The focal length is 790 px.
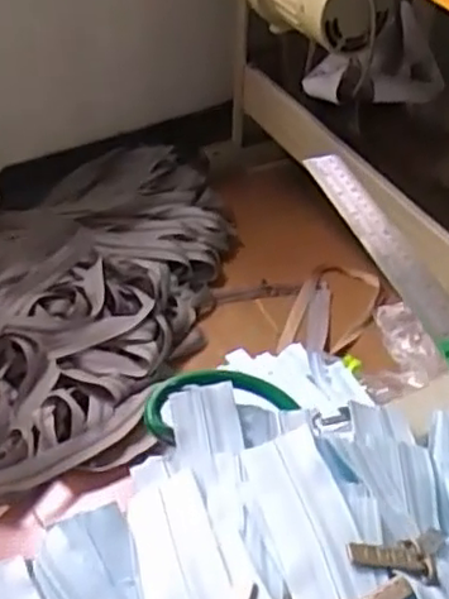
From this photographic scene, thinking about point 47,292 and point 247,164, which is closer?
point 47,292

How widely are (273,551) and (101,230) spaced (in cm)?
123.5

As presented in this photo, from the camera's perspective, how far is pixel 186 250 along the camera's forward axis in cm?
147.9

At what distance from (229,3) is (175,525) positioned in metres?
1.33

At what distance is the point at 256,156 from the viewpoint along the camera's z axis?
172.2 centimetres

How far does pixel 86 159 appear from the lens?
65.33 inches

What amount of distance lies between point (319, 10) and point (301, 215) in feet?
1.70

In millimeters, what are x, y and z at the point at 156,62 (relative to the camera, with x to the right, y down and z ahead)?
(-135, -475, 1591)

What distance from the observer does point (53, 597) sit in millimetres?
339

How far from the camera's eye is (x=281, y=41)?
1.59 meters

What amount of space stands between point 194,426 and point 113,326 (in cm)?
95.2

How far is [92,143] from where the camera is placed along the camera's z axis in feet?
5.50

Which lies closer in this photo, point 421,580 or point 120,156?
point 421,580

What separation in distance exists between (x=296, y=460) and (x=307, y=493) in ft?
0.07

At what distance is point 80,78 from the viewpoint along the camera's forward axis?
1582mm

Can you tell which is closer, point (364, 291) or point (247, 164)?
point (364, 291)

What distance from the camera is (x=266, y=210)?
1629 millimetres

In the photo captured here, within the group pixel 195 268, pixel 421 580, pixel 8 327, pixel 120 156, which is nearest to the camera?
pixel 421 580

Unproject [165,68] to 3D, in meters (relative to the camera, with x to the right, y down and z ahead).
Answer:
(-0.118, -0.469, 1.610)

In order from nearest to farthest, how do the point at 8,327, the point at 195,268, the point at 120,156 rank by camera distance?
the point at 8,327
the point at 195,268
the point at 120,156

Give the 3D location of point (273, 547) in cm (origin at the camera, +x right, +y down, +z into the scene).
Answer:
(2.1, 10.2, 32.5)

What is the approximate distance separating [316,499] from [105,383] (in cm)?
99.8

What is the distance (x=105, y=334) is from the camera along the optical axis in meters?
1.33
